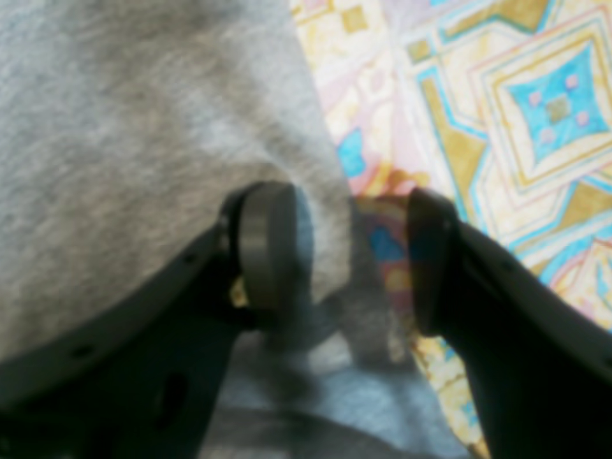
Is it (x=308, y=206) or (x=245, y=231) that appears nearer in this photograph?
(x=245, y=231)

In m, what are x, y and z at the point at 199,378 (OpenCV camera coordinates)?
(-0.023, 0.033, 0.080)

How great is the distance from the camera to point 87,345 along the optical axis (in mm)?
60

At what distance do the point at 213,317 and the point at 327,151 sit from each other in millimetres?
60

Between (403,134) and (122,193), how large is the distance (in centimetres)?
9.0

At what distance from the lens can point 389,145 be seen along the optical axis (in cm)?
11.0

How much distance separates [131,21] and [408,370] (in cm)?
14.2

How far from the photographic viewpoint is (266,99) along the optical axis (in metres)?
0.110

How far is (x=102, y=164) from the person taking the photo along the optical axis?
4.50 inches

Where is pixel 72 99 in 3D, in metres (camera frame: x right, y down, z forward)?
(-0.069, -0.039, 0.112)

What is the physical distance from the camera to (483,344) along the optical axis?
7.3cm

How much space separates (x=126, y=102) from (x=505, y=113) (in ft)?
0.388

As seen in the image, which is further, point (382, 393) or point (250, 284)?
point (382, 393)

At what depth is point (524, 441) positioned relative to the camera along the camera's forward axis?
0.205 feet

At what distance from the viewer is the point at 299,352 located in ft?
0.399

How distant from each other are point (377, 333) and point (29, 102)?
13.0 cm

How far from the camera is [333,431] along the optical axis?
126 millimetres

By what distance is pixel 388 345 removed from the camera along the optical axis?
0.120m

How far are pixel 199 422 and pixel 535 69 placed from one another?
0.138 meters

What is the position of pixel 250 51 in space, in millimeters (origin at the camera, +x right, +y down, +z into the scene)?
(-16, -53, 108)
